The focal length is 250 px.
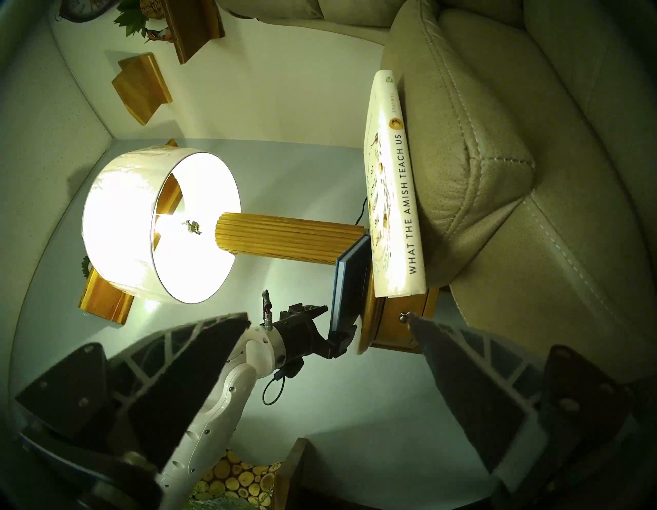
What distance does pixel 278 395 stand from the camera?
831 millimetres

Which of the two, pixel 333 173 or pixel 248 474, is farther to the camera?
pixel 333 173

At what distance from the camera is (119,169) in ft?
1.870

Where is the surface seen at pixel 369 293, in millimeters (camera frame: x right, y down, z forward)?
(79, 76, 437)

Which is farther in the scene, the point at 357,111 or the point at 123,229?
the point at 357,111

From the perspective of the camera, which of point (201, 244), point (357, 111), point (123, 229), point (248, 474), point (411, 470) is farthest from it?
point (357, 111)

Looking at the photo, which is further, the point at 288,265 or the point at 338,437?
the point at 288,265

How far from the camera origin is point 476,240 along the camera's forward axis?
0.556 ft

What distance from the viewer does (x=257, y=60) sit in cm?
102.3

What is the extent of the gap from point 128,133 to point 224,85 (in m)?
0.955

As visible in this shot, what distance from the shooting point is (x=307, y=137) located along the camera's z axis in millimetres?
1384

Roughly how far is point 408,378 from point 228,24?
156.6 cm

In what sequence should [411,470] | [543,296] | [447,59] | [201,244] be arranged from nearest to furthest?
1. [543,296]
2. [447,59]
3. [411,470]
4. [201,244]

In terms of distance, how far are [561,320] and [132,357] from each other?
0.201 meters

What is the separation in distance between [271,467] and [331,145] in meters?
1.462

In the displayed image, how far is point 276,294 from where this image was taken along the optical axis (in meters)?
1.004

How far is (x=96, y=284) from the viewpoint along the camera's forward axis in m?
0.857

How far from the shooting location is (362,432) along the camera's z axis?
761 mm

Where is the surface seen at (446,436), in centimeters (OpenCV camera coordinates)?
(41.0, 62.8, 73.6)

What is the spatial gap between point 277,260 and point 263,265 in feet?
0.201

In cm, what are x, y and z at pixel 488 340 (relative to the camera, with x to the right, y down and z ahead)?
(5.4, 3.0, 7.6)

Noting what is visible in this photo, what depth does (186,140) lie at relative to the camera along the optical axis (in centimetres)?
150.5

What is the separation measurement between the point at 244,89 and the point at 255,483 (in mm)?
1571
